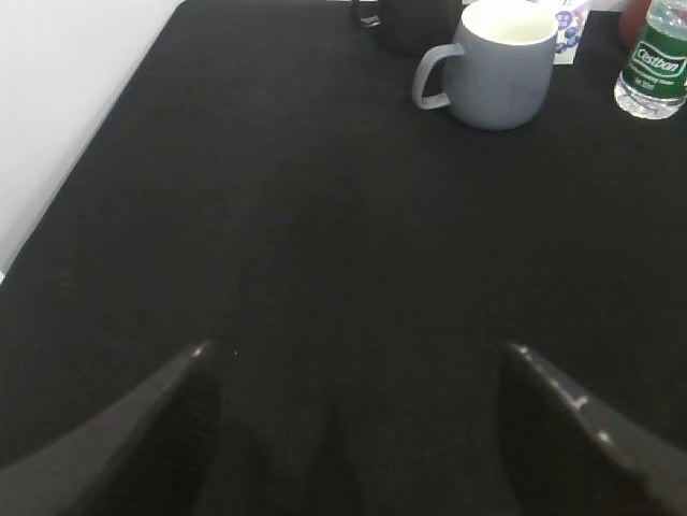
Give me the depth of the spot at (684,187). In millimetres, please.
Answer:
~413mm
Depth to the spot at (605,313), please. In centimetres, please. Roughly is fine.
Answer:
~34cm
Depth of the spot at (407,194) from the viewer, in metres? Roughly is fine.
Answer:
~0.41m
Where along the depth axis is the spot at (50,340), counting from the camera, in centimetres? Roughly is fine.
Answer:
~32cm
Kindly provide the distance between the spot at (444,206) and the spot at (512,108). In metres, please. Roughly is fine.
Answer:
~0.11m
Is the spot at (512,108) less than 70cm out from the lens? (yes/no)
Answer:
yes
